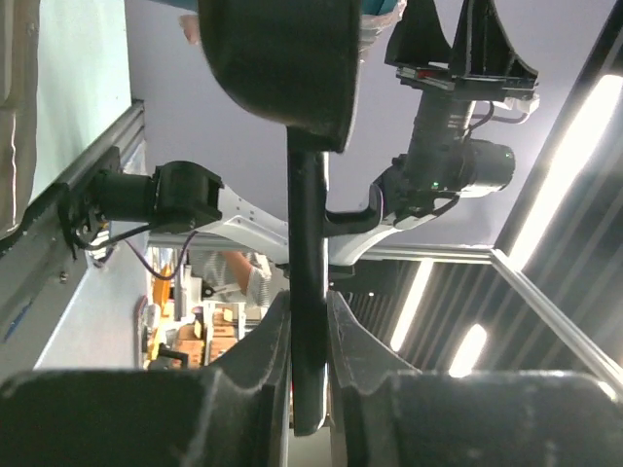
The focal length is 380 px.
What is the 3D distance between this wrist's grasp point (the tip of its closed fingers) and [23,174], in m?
0.14

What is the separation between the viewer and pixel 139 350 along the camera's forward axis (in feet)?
2.61

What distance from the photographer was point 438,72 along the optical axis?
38.7cm

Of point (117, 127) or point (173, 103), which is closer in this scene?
point (117, 127)

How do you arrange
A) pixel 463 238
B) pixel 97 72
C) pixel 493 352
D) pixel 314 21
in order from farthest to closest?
pixel 493 352, pixel 463 238, pixel 97 72, pixel 314 21

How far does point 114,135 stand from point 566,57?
87.0cm

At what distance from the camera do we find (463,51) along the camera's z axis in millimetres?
355

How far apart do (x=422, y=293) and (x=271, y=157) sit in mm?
3487

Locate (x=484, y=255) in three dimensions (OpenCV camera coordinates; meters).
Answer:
(0.477, 0.053, 1.067)

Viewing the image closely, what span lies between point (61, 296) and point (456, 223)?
0.92m

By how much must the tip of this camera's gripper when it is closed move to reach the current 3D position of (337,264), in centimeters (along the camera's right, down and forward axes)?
(4.2, 3.2, 54.0)

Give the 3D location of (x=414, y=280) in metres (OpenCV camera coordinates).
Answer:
(1.025, 0.454, 3.925)

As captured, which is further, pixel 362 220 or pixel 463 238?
pixel 463 238

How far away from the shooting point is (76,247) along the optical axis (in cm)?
42.1

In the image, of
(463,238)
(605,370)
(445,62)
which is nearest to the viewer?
(445,62)

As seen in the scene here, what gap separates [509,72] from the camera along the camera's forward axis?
37.2 centimetres

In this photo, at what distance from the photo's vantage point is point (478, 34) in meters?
0.35

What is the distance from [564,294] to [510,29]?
2.48m

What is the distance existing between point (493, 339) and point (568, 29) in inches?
114.37

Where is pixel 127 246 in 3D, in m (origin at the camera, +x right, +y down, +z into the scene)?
(-0.328, 0.017, 0.661)

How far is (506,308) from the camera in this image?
9.904 ft

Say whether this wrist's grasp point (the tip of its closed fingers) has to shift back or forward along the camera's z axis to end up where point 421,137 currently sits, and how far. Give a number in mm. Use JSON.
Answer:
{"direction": "forward", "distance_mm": 289}

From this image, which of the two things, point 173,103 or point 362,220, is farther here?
point 173,103

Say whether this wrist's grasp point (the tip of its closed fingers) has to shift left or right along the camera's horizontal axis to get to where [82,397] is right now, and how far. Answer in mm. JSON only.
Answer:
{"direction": "left", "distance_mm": 18}

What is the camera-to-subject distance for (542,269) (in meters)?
2.82

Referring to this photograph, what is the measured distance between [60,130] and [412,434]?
46.4 cm

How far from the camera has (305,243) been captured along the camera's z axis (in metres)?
0.11
